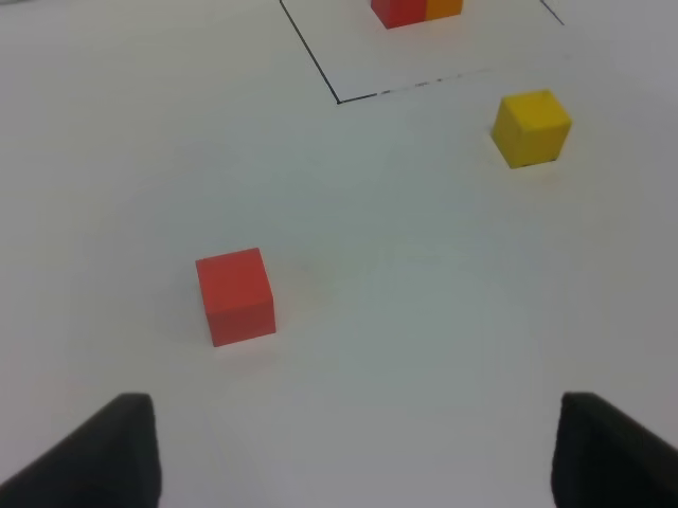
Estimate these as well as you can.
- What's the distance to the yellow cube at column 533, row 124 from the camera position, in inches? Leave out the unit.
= 18.7
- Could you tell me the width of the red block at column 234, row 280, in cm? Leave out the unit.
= 3.9
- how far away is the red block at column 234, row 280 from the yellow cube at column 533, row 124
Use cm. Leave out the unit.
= 24.9
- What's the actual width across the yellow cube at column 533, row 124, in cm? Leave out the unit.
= 6.2
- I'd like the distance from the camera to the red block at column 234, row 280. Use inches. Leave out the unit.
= 15.2
